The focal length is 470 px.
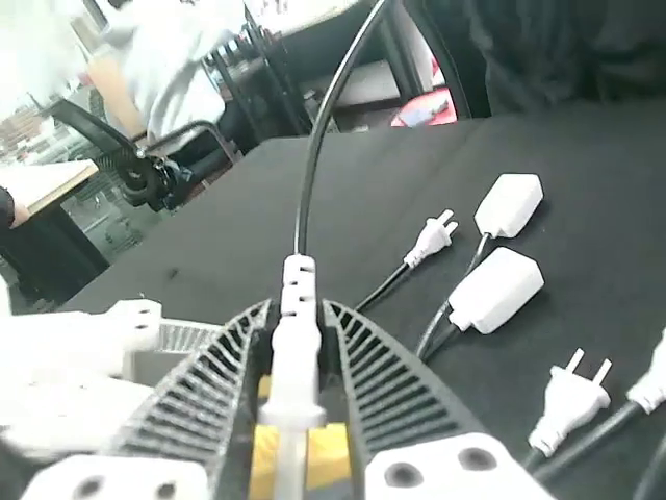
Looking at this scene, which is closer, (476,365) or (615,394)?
(615,394)

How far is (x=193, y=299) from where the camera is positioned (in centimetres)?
43.5

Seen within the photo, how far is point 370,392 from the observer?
9.7cm

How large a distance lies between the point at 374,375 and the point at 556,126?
387mm

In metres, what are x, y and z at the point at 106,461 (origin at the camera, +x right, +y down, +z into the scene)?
(-0.035, 0.034, 0.075)

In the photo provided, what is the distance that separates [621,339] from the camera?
0.23 m

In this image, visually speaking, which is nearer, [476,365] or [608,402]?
[608,402]

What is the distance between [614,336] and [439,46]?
0.41 m

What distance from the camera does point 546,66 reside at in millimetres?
465

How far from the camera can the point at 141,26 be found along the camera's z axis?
4.251 feet

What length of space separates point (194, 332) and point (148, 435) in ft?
0.26

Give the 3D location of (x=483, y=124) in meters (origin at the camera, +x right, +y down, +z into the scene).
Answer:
(0.156, -0.118, 0.474)

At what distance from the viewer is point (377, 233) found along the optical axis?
1.295 ft

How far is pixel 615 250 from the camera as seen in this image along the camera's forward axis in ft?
0.90

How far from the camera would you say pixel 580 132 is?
1.275ft

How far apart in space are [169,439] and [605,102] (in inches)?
17.74

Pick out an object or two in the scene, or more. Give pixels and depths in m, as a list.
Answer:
- white two-prong plug (289, 345): 0.116 m

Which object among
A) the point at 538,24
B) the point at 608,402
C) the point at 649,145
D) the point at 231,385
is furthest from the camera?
the point at 538,24
